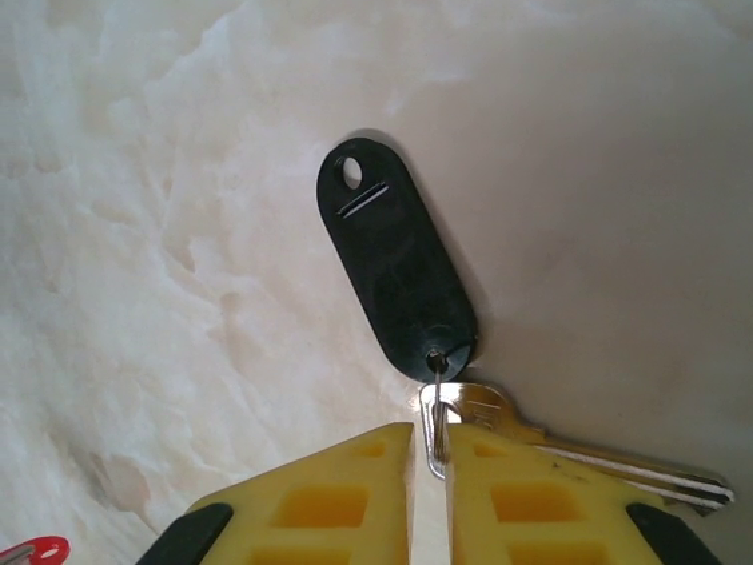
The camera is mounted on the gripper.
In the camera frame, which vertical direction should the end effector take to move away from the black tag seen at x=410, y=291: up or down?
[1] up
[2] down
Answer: [2] down
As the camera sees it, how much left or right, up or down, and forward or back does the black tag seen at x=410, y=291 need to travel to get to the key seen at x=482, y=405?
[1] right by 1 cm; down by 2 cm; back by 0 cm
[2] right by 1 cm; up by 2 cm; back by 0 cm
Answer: [1] right by 1 cm; down by 2 cm; back by 0 cm
